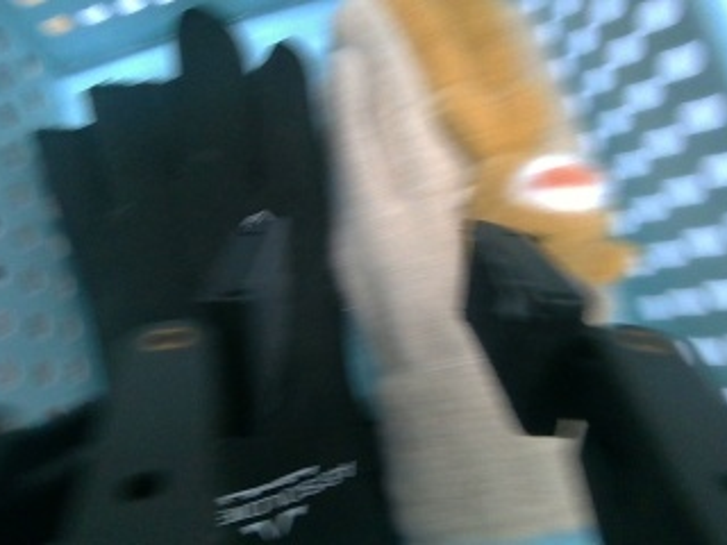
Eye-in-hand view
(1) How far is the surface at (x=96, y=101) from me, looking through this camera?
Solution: 6.3 in
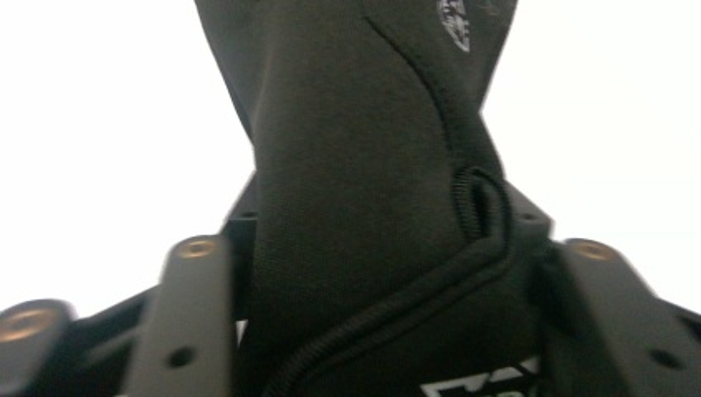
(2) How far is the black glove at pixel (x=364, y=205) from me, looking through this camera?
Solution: 2.8 in
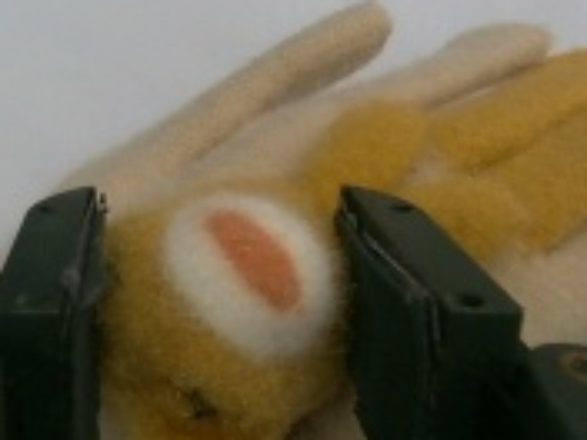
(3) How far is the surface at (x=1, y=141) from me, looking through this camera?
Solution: 8.7 in
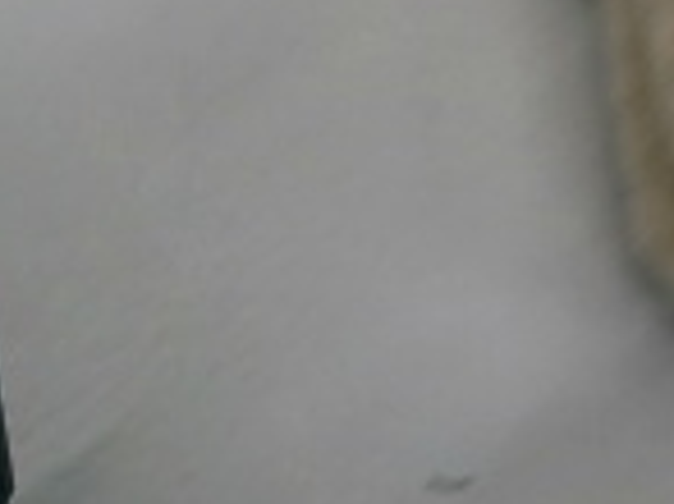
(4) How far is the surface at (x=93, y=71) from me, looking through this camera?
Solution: 5.6 in
